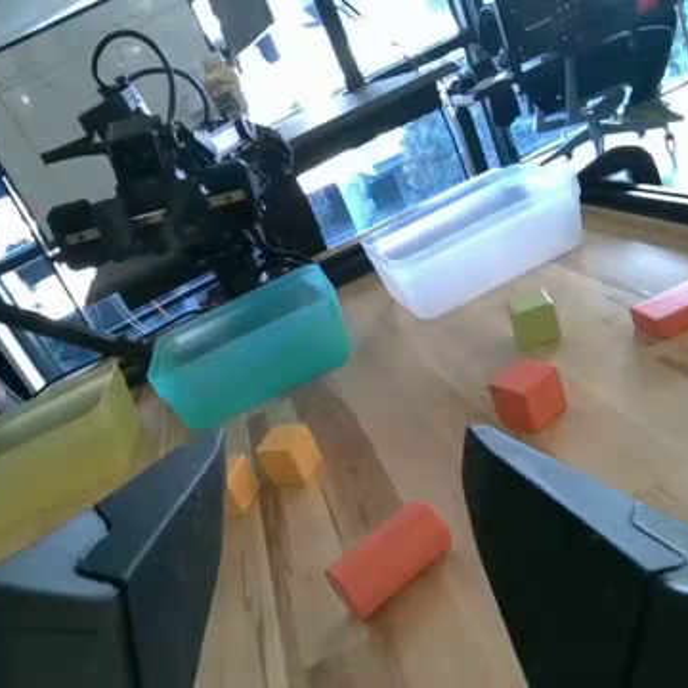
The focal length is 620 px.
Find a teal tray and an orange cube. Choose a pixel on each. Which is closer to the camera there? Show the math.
Teal tray: at (257, 346), depth ~ 55.0 cm
Orange cube: at (287, 451), depth ~ 42.6 cm
Comparison: 42.6 < 55.0
Closer: orange cube
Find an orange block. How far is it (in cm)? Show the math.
Position in the image: (406, 543)
Edges: (342, 597), (438, 518)
Size in the image = sqrt((438 - 342)**2 + (597 - 518)**2) = 124 px
Physical size ~ 6.2 cm
Depth = focal length * physical size / size in the image = 620 * 6.2 / 124 = 31.0 cm
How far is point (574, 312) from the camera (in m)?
0.47
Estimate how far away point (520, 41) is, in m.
2.24
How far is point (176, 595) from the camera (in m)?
0.07
